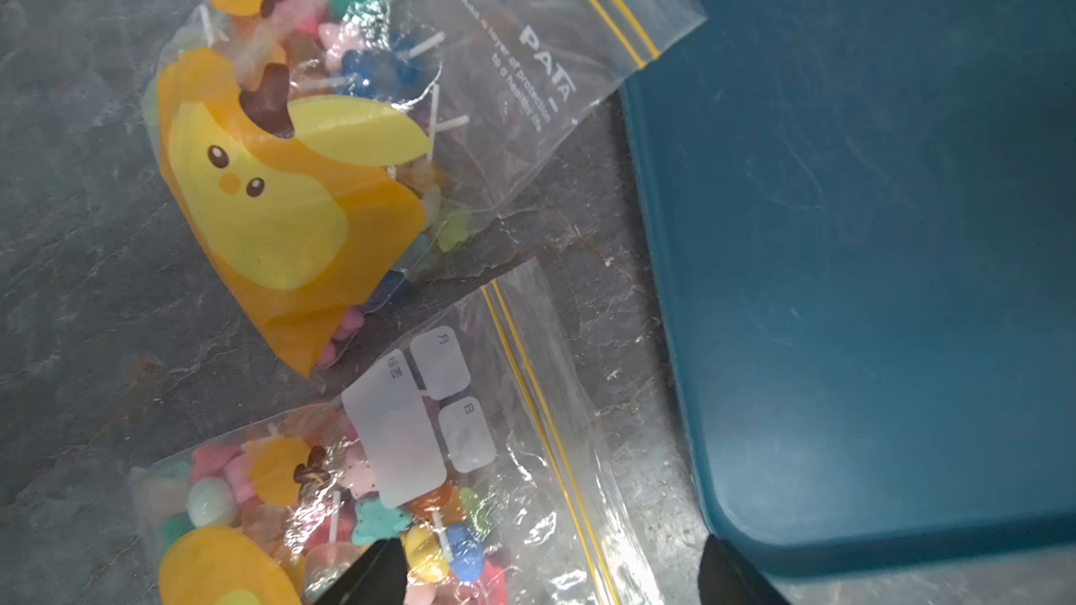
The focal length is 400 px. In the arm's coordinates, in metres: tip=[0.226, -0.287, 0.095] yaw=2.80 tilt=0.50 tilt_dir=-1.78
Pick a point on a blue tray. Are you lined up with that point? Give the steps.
Blue tray: at (870, 142)
Where the gripper would land: (559, 462)
Error right in the image ~ 0.129 m
Error up in the image ~ 0.129 m
Image right, in the arm's axes = (cos(yaw), sin(yaw)) = (cos(2.80), sin(2.80)) = (-0.942, 0.335)
Image up, in the arm's axes = (-sin(yaw), cos(yaw)) = (-0.335, -0.942)
Move = error right * image right + error up * image up = 0.129 * (-0.942, 0.335) + 0.129 * (-0.335, -0.942) = (-0.165, -0.078) m
Target = tip + move = (0.226, -0.287) + (-0.165, -0.078) = (0.061, -0.365) m
Distance to move = sqrt((-0.165)**2 + (-0.078)**2) = 0.183 m
Lined up (within 0.02 m)? 0.183 >= 0.02, so no
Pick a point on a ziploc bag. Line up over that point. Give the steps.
Ziploc bag: at (455, 453)
Where the gripper would land: (559, 462)
Error right in the image ~ -0.046 m
Error up in the image ~ 0.005 m
Image right, in the arm's axes = (cos(yaw), sin(yaw)) = (cos(2.80), sin(2.80)) = (-0.942, 0.335)
Image up, in the arm's axes = (-sin(yaw), cos(yaw)) = (-0.335, -0.942)
Move = error right * image right + error up * image up = -0.046 * (-0.942, 0.335) + 0.005 * (-0.335, -0.942) = (0.042, -0.020) m
Target = tip + move = (0.226, -0.287) + (0.042, -0.020) = (0.268, -0.307) m
Distance to move = sqrt(0.042**2 + (-0.020)**2) = 0.047 m
Lined up before moving (within 0.02 m)? 0.047 >= 0.02, so no
